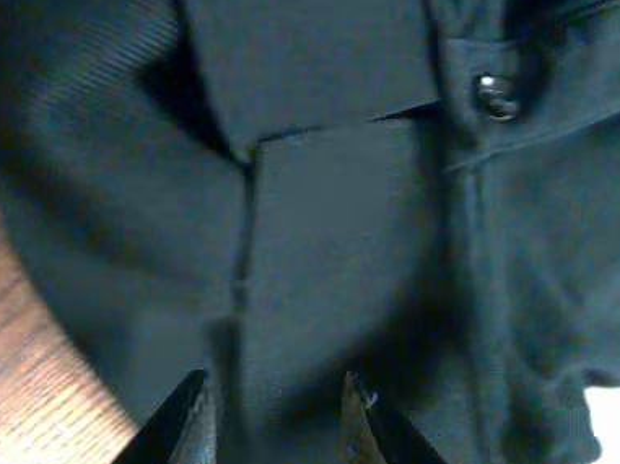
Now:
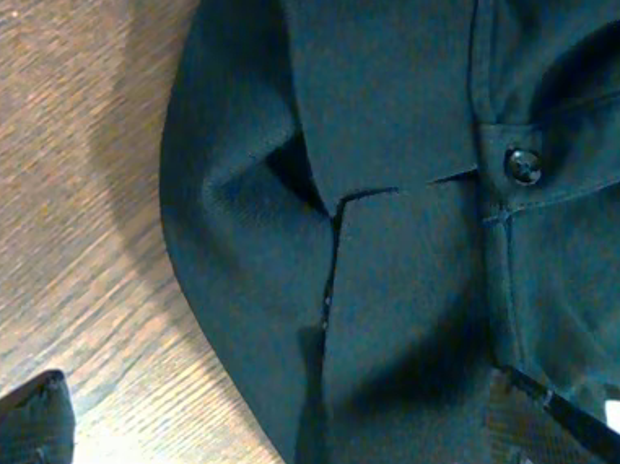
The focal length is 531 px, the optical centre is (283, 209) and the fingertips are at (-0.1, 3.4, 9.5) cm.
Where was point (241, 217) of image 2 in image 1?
[103, 158]
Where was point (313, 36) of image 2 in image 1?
out of view
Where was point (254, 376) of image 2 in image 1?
[150, 395]
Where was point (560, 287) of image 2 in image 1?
[540, 253]
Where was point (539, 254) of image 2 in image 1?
[515, 212]
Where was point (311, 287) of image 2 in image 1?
[217, 264]
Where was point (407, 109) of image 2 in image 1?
[343, 14]
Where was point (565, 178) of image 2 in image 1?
[549, 110]
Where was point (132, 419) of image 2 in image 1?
out of view
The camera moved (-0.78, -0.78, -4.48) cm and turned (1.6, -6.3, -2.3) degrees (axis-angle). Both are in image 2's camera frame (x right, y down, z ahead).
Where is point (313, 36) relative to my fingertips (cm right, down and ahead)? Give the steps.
Match in image 1: out of view, so can't triangulate
Estimated depth: about 13.9 cm
Right of the camera = (x - centre x) * depth / focal length = (313 - 283) * 13.9 / 531 = 0.8 cm
Down from the camera = (y - centre y) * depth / focal length = (36 - 209) * 13.9 / 531 = -4.5 cm
From the fingertips = (right, down, depth) - fingertips = (0.8, -4.5, 13.9) - (-0.1, 3.4, 9.5) = (0.9, -7.9, 4.4) cm
Is that point where the fingertips would close? no
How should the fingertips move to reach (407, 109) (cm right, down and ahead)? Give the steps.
Match in image 1: (343, 14)
Lens distortion: small
With the camera's turn undone = (343, 14) rotated by (-1.6, 6.3, 2.3) degrees = (410, 31)
Shift in y = 31 - 109 = -78 px
Pixels from centre = 31 - 209 = -178 px
Depth = (focal length * move down - pixels from centre * move ahead) / shift = (531 * (-0.78) - (-178) * (-4.48)) / (-78) = (-414.18 - 797.44) / (-78) = -1211.62 / (-78) = 15.5 cm
Right of the camera = (x - centre x) * depth / focal length = (407 - 283) * 15.5 / 531 = 3.6 cm
Down from the camera = (y - centre y) * depth / focal length = (109 - 209) * 15.5 / 531 = -2.9 cm
From the fingertips = (right, down, depth) - fingertips = (3.6, -2.9, 15.5) - (-0.1, 3.4, 9.5) = (3.7, -6.3, 6.0) cm
Is that point where the fingertips would close? no
